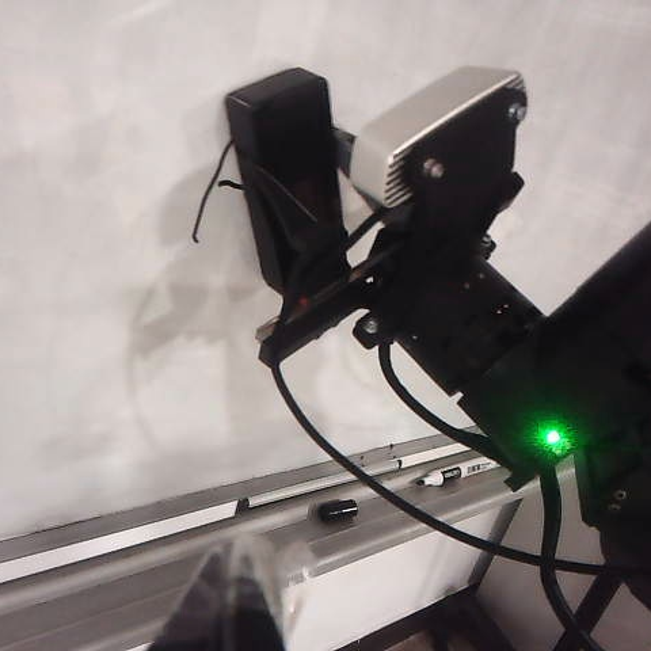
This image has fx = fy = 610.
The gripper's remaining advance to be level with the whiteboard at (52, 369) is 0.226 m.
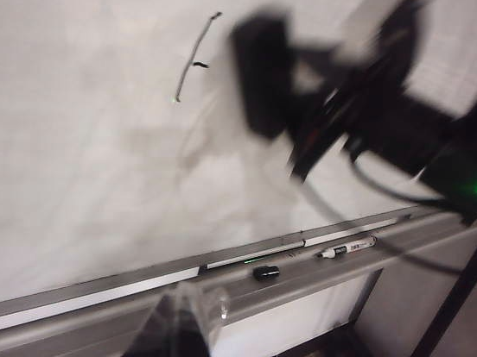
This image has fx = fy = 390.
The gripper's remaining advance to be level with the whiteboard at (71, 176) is 0.221 m.
